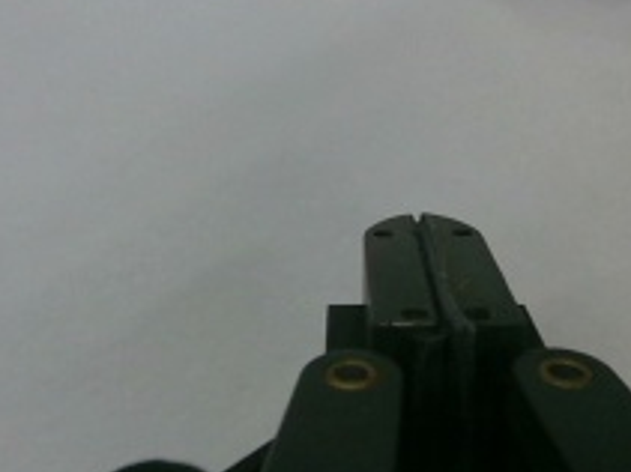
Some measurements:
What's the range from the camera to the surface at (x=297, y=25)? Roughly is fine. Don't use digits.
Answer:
Nineteen centimetres
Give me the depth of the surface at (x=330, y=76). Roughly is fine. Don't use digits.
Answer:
Eighteen centimetres
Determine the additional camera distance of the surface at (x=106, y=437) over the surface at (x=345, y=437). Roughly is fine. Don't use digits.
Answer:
Nine centimetres
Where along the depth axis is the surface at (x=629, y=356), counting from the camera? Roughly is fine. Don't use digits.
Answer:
Fourteen centimetres
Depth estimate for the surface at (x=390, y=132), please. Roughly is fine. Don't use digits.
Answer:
Seventeen centimetres
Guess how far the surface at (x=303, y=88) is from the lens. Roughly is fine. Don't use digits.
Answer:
Eighteen centimetres
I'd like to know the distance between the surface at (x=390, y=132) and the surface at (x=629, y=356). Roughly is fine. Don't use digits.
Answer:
Eight centimetres
